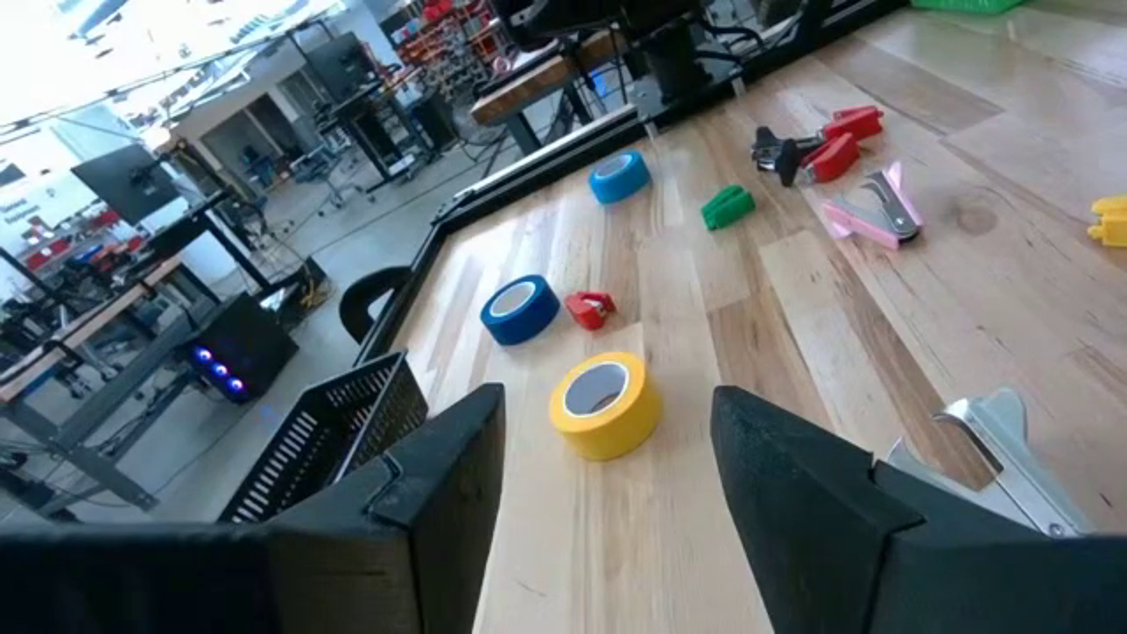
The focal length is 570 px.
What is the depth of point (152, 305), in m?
3.49
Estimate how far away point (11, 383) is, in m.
2.44
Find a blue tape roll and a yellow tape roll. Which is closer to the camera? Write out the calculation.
Blue tape roll: pixel (522, 307), depth ≈ 44.8 cm
Yellow tape roll: pixel (604, 397), depth ≈ 32.1 cm
Depths: 32.1 < 44.8
Closer to the camera: yellow tape roll
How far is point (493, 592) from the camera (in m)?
0.28
